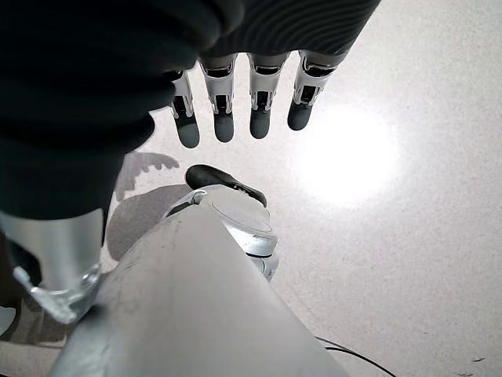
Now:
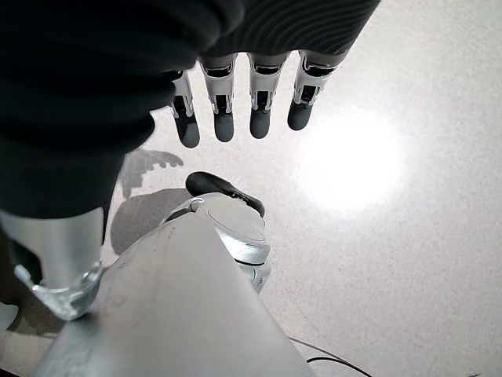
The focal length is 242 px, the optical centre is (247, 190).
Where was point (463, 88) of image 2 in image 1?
[462, 73]
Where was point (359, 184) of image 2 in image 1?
[361, 173]
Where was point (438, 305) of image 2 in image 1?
[442, 291]
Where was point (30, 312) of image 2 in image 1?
[27, 315]
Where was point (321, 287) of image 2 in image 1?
[325, 278]
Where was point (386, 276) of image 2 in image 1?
[390, 264]
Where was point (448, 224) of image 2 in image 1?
[449, 210]
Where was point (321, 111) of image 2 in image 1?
[321, 99]
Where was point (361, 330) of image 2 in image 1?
[366, 319]
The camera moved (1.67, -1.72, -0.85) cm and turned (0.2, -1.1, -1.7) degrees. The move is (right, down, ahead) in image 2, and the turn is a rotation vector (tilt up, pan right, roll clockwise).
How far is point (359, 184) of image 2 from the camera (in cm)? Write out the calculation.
Match in image 1: (361, 173)
Lens distortion: small
Without the rotation = (361, 173) rotated by (-0.2, 1.1, 1.7) degrees = (367, 177)
Shift in x = 367 - 359 = 8 px, too small to triangulate
Depth ~ 61.0 cm
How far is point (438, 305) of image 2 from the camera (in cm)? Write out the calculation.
Match in image 1: (442, 291)
Lens distortion: small
Without the rotation = (442, 291) rotated by (-0.2, 1.1, 1.7) degrees = (447, 300)
Shift in x = 447 - 438 = 9 px, too small to triangulate
Depth ~ 64.3 cm
